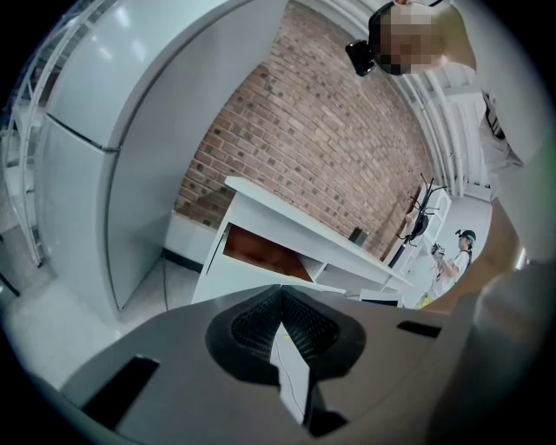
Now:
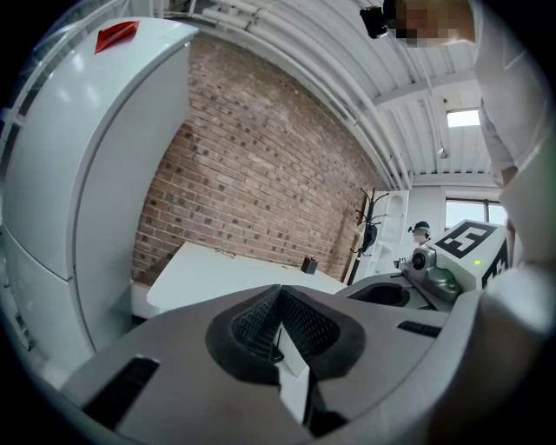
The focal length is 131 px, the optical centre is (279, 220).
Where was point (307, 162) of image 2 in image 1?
[375, 130]
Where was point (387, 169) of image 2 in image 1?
[444, 166]
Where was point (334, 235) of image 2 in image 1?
[384, 216]
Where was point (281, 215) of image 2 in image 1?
[342, 176]
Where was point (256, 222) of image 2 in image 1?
[318, 176]
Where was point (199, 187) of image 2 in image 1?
[269, 125]
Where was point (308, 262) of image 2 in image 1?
[359, 233]
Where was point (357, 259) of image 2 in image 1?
[403, 246]
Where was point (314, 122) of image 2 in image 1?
[384, 95]
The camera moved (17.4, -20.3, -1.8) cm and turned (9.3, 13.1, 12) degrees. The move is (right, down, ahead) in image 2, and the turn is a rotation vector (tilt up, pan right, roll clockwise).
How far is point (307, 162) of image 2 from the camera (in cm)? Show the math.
Match in image 1: (375, 130)
Lens distortion: too large to triangulate
Depth by eye ≈ 113.3 cm
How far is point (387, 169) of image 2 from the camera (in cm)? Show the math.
Match in image 1: (444, 166)
Lens distortion: too large to triangulate
Depth by eye ≈ 187.6 cm
